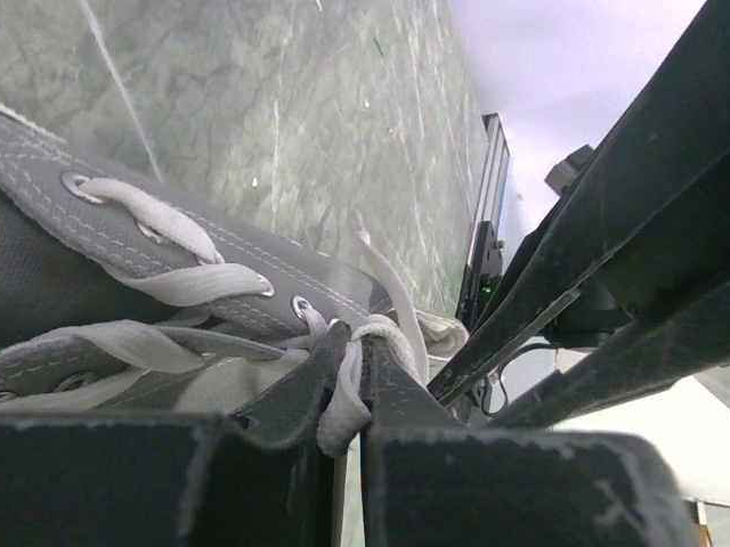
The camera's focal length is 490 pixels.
**Question:** Give me the direct distance from the surface at (655, 248) to the surface at (51, 140). Give it in inches. Round it.
**Answer:** 5 inches

**Question:** If you measured from the camera, would the surface at (300, 81) or the surface at (213, 296) be closer?
**Answer:** The surface at (213, 296)

**Question:** Would you say the surface at (550, 260) or the surface at (696, 476) is farther from the camera?
**Answer:** The surface at (696, 476)

**Question:** Camera distance of the surface at (655, 248) (inches)? Round it.
**Answer:** 4 inches

**Question:** Where along the depth axis is the surface at (688, 121), counting from the camera (inches)? Round it.
**Answer:** 4 inches

**Question:** For the log: distance between the surface at (696, 476) and the surface at (213, 296) (inches)? Round it.
**Answer:** 91 inches

**Question:** how about the surface at (51, 140), is it farther than 9 inches from the camera
True or false?
**Answer:** False

